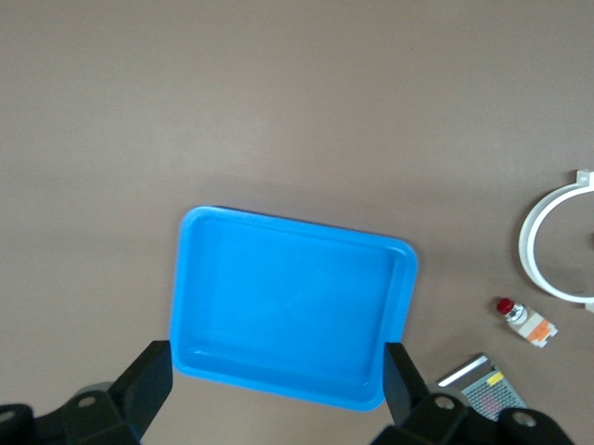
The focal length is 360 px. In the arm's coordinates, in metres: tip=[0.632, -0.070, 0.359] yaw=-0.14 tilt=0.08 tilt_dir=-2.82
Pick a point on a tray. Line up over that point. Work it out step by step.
Tray: at (292, 306)
Going straight down, the gripper lands at: (310, 238)
Gap right in the picture ≈ -0.029 m
Gap up in the picture ≈ -0.104 m
Picture right, in the arm's axes = (cos(yaw), sin(yaw)) = (cos(-0.14), sin(-0.14)) = (0.990, -0.140)
Picture up, in the arm's axes = (-sin(yaw), cos(yaw)) = (0.140, 0.990)
Move = gap right · picture right + gap up · picture up = -0.029 · (0.990, -0.140) + (-0.104) · (0.140, 0.990) = (-0.043, -0.099) m
Goal = tip + move = (0.632, -0.070) + (-0.043, -0.099) = (0.589, -0.169) m
Distance to move = √((-0.043)² + (-0.099)²) = 0.108 m
Already lined up (within 0.02 m)? 0.108 ≥ 0.02, so no
